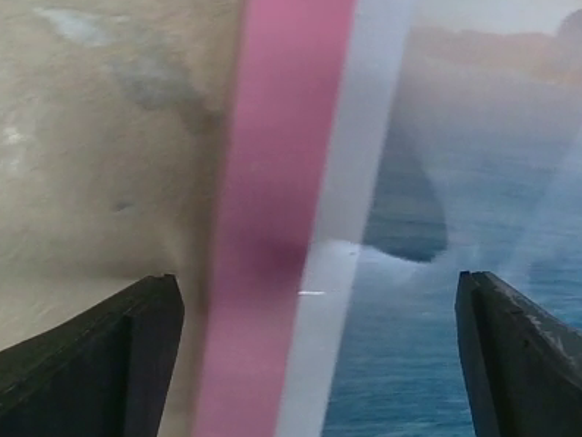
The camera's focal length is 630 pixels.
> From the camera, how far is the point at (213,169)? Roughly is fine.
Somewhere near 15 centimeters.
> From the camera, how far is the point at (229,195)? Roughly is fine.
Somewhere near 15 centimeters.
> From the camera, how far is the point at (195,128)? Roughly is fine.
Somewhere near 15 centimeters.
